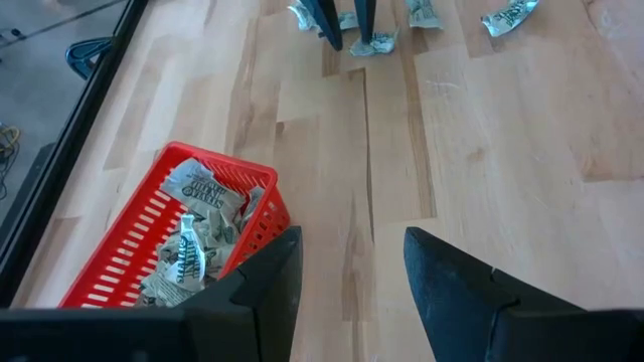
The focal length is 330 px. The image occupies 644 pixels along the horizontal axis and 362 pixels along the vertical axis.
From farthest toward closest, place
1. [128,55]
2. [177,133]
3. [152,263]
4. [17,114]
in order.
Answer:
[17,114] > [128,55] > [177,133] > [152,263]

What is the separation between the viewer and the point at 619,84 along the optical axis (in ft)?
0.705

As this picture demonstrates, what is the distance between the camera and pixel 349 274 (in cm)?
21.8

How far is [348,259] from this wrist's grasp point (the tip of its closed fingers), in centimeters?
11.8

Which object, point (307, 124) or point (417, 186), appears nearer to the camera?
point (417, 186)

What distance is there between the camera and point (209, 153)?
0.235 metres

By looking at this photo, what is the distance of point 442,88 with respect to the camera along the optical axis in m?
0.261

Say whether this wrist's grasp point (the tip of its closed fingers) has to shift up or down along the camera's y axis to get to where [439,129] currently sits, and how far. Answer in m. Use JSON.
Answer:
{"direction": "up", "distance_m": 0.060}

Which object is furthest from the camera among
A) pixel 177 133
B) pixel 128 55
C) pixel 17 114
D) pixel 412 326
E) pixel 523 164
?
pixel 17 114

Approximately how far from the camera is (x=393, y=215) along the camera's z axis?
22.6 centimetres

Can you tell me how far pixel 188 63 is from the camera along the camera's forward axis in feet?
1.325

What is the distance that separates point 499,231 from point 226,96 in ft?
0.945

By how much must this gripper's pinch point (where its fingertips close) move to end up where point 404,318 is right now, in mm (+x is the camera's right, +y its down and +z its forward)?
(37, 62, 85)

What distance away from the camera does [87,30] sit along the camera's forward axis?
270.4 centimetres

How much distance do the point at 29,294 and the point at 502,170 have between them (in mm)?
429

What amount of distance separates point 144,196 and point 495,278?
24.6 centimetres

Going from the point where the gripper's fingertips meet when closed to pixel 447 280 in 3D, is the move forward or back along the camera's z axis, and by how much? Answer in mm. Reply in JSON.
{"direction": "back", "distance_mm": 34}

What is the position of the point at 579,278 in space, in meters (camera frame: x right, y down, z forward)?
(0.138, 0.051, 0.175)

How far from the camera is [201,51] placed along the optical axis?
40.6cm

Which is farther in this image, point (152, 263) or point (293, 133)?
point (293, 133)

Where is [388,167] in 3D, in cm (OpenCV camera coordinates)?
(4.8, -1.2, 24.5)

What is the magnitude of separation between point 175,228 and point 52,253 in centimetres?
17.4

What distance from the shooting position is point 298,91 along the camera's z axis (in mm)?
316

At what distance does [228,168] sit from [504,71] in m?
0.221

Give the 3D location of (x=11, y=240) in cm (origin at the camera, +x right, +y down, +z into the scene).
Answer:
(-32.1, 5.8, 33.1)

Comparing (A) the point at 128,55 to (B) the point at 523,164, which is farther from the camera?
(A) the point at 128,55

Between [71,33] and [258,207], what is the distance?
3.571 m
